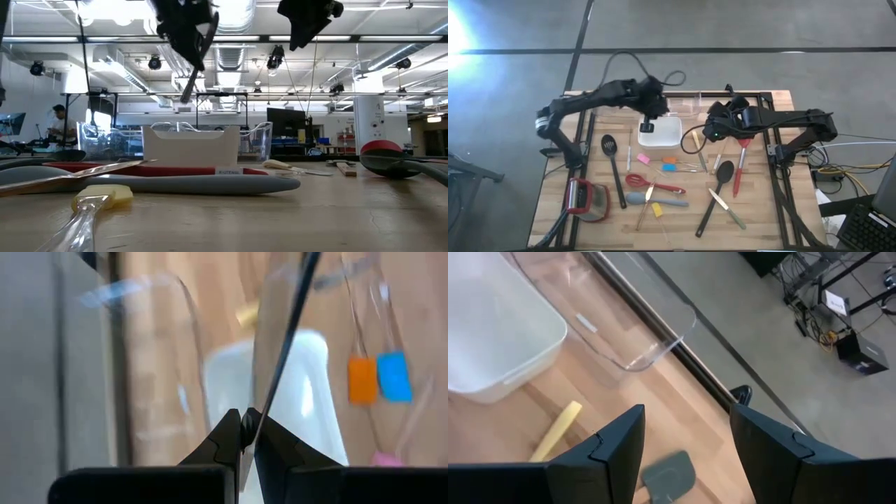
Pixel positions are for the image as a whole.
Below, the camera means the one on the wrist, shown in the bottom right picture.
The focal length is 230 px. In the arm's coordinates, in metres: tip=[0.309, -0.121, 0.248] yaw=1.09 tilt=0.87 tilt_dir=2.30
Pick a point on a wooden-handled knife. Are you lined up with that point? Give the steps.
Wooden-handled knife: at (556, 430)
Where the gripper would land if lowered straight down: (607, 460)
Offset right in the picture ≈ -0.072 m
Offset up in the picture ≈ 0.035 m
Picture right, in the arm's axes = (cos(yaw), sin(yaw)) = (cos(1.09), sin(1.09)) = (0.462, 0.887)
Picture up, in the arm's axes = (-sin(yaw), cos(yaw)) = (-0.887, 0.462)
Move = offset right × picture right + offset up × picture up = -0.072 × (0.462, 0.887) + 0.035 × (-0.887, 0.462) = (-0.064, -0.048) m
Target = tip + move = (0.309, -0.121) + (-0.064, -0.048) = (0.245, -0.169) m
Distance to move = √((-0.064)² + (-0.048)²) = 0.080 m
Lined up (within 0.02 m)? 0.080 ≥ 0.02, so no
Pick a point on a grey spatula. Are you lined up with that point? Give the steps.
Grey spatula: at (669, 476)
Where the gripper would land if lowered straight down: (607, 460)
Offset right in the picture ≈ 0.098 m
Offset up in the picture ≈ -0.020 m
Picture right, in the arm's axes = (cos(yaw), sin(yaw)) = (cos(1.09), sin(1.09)) = (0.462, 0.887)
Picture up, in the arm's axes = (-sin(yaw), cos(yaw)) = (-0.887, 0.462)
Move = offset right × picture right + offset up × picture up = 0.098 × (0.462, 0.887) + (-0.020) × (-0.887, 0.462) = (0.063, 0.078) m
Target = tip + move = (0.309, -0.121) + (0.063, 0.078) = (0.372, -0.043) m
Distance to move = √(0.063² + 0.078²) = 0.100 m
Lined up (within 0.02 m)? 0.100 ≥ 0.02, so no
